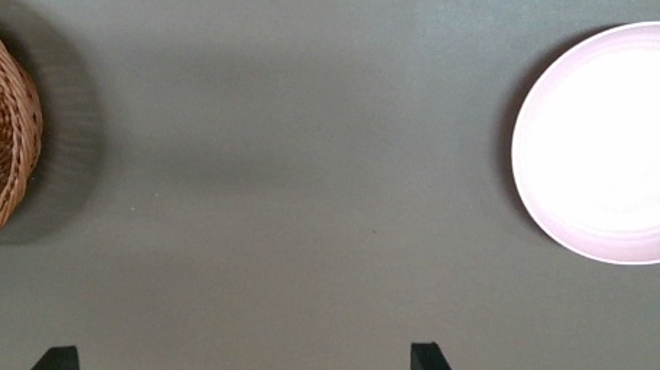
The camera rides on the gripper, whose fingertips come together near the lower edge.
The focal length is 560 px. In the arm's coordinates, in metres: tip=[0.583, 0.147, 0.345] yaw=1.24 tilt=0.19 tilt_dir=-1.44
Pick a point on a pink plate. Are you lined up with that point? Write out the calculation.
Pink plate: at (628, 140)
Where the gripper would land: (334, 140)
Error right in the picture ≈ 0.241 m
Error up in the picture ≈ 0.006 m
Picture right, in the arm's axes = (cos(yaw), sin(yaw)) = (cos(1.24), sin(1.24)) = (0.325, 0.946)
Picture up, in the arm's axes = (-sin(yaw), cos(yaw)) = (-0.946, 0.325)
Move = error right · picture right + error up · picture up = 0.241 · (0.325, 0.946) + 0.006 · (-0.946, 0.325) = (0.073, 0.230) m
New position = tip + move = (0.583, 0.147) + (0.073, 0.230) = (0.656, 0.377) m
Length of the move = √(0.073² + 0.230²) = 0.241 m
Lined up (within 0.02 m)? 0.241 ≥ 0.02, so no
